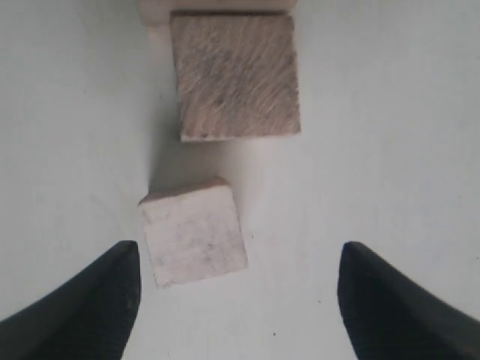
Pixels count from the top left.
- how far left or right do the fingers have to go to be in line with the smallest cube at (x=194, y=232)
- left by 1.6 cm
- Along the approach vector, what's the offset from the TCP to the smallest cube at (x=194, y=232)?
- around 2.4 cm
